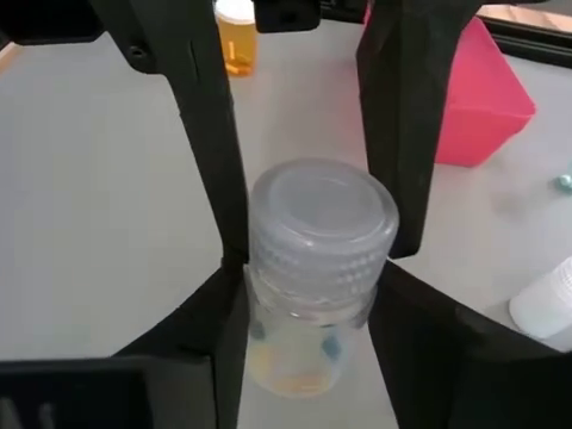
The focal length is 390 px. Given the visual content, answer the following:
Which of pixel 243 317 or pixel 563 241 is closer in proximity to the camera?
pixel 243 317

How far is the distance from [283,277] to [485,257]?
0.270 meters

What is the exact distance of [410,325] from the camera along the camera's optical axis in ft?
0.248

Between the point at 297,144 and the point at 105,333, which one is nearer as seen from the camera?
the point at 105,333

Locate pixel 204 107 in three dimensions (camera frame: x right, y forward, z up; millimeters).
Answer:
(-19, 88, 24)

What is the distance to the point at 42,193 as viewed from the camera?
11.19 inches

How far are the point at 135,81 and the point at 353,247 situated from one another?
1.199 ft

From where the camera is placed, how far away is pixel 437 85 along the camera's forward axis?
93 mm

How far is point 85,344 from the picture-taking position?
0.730ft

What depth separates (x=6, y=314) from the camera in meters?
0.226

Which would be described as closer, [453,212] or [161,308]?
[161,308]

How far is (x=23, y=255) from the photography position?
9.91 inches

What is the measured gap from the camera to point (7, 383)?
3.4 cm

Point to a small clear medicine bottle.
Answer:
[316, 274]

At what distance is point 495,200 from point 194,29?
13.09 inches

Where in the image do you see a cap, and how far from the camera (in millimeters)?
[324, 221], 84 millimeters

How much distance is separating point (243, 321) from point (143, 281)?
0.185m

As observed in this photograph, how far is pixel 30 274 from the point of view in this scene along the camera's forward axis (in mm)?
244

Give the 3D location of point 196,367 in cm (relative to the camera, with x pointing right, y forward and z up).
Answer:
(-1.3, 5.6, -2.2)
